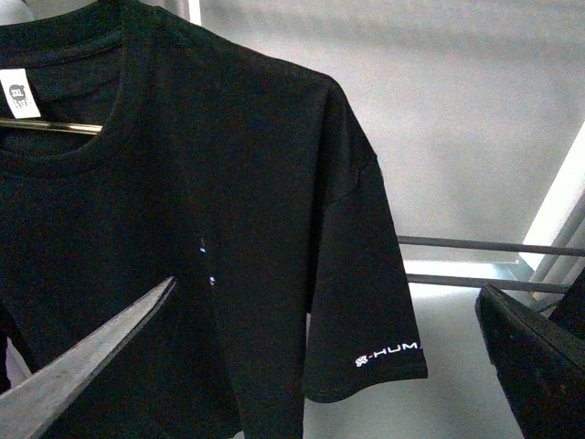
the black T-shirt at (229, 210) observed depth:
30.0 centimeters
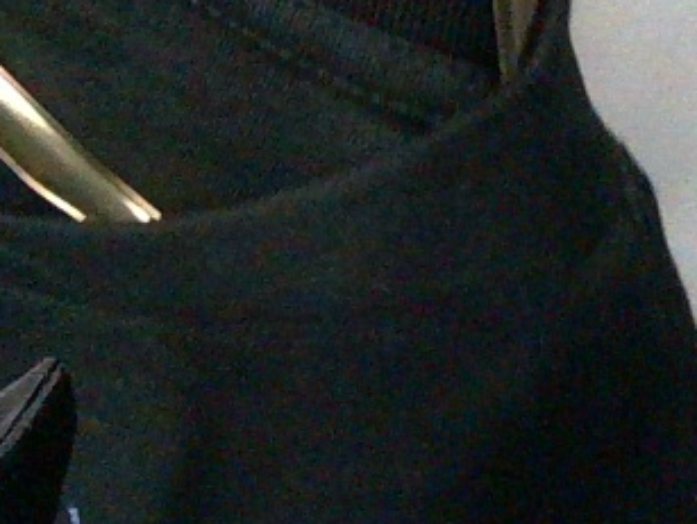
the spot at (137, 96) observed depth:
12.3 centimeters
